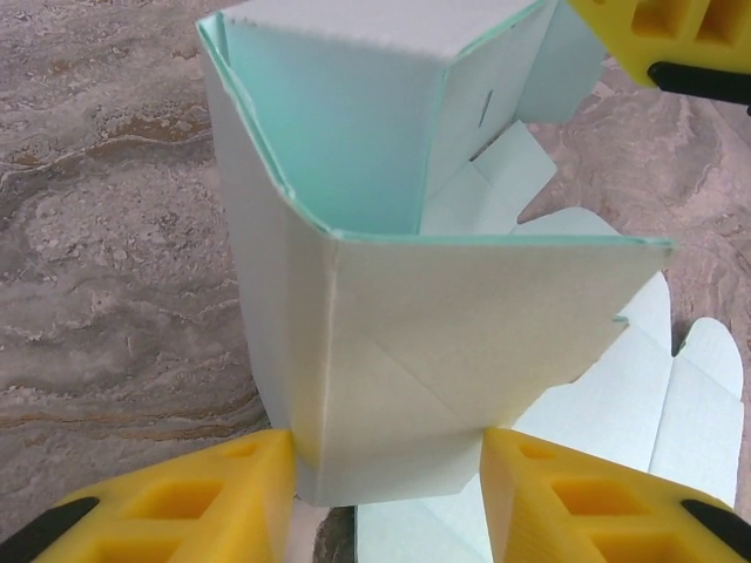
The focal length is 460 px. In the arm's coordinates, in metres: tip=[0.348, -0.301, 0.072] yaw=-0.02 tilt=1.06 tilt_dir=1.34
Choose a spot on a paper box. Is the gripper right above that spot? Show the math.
Paper box: at (407, 327)
Going straight down, the gripper lands at: (387, 455)
Error right in the picture: about -0.011 m (measured parallel to the ground, though from here the point appears right of the landing spot)
Error up in the picture: about 0.008 m
Picture right, in the arm's axes = (cos(yaw), sin(yaw)) = (cos(-0.02), sin(-0.02)) = (1.000, -0.020)
Picture up, in the arm's axes = (-sin(yaw), cos(yaw)) = (0.020, 1.000)
Move = error right * picture right + error up * picture up = -0.011 * (1.000, -0.020) + 0.008 * (0.020, 1.000) = (-0.011, 0.008) m
Target = tip + move = (0.348, -0.301) + (-0.011, 0.008) = (0.337, -0.293) m
Distance to move = sqrt((-0.011)^2 + 0.008^2) = 0.014 m
Lined up (within 0.02 m)? 0.014 < 0.02, so yes
